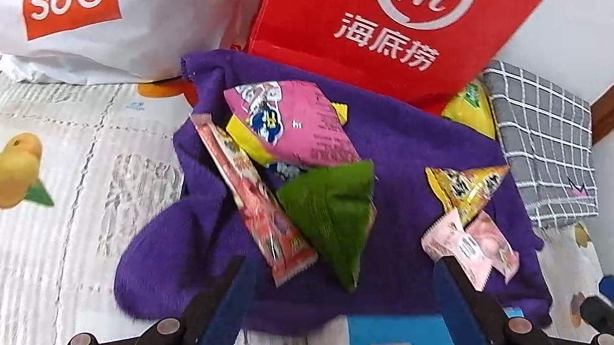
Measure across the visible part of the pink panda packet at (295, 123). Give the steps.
True size ≈ 5.4 cm
Edge pixels: (260, 141), (331, 105)
Apparent size = √((331 − 260)² + (141 − 105)²) = 80 px
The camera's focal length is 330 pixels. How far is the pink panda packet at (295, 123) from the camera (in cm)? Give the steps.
Depth = focal length × true size ÷ apparent size = 330 × 5.4 ÷ 80 = 22.3 cm
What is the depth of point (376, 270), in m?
0.239
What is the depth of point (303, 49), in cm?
26.8
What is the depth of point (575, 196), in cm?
43.2
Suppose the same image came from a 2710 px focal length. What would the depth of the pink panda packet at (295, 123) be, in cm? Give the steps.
Depth = focal length × true size ÷ apparent size = 2710 × 5.4 ÷ 80 = 182.9 cm
